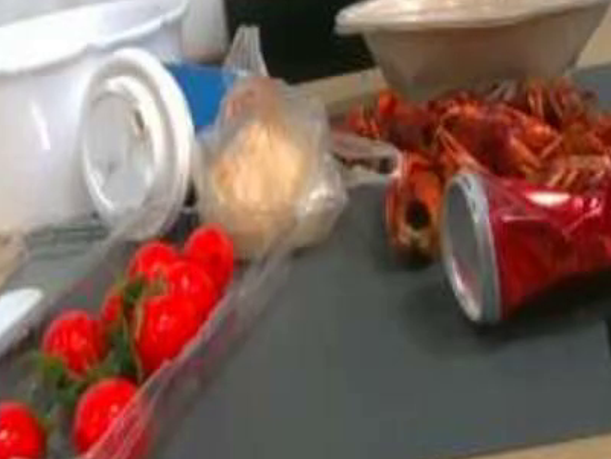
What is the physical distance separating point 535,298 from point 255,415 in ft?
0.43

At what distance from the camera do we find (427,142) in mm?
457

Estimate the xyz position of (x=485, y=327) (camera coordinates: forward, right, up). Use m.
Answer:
(0.324, 0.076, -0.032)

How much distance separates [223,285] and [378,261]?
0.267ft

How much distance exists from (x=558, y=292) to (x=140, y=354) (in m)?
0.18

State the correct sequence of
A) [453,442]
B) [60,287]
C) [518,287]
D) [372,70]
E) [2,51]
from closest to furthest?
1. [453,442]
2. [518,287]
3. [60,287]
4. [2,51]
5. [372,70]

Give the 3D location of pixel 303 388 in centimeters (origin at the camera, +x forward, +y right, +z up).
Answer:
(30.5, -0.1, -5.0)

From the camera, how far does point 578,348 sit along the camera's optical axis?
302 mm

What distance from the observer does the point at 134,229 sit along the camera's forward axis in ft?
1.42

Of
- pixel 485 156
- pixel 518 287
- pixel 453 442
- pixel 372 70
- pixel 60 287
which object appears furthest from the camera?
pixel 372 70

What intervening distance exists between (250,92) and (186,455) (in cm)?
18.8

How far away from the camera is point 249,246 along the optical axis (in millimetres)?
397

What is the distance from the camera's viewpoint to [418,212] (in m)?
0.38

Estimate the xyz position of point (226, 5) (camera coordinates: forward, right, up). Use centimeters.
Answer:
(70.5, -7.5, 15.5)

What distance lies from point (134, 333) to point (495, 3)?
0.41 metres

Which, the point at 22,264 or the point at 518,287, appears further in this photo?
the point at 22,264

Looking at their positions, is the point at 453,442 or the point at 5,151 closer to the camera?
the point at 453,442

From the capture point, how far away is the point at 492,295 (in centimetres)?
30.2

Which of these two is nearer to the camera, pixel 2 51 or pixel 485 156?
pixel 485 156

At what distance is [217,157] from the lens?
0.41 meters

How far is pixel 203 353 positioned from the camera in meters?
0.30

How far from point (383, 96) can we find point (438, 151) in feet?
0.27

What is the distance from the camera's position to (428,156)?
1.429ft
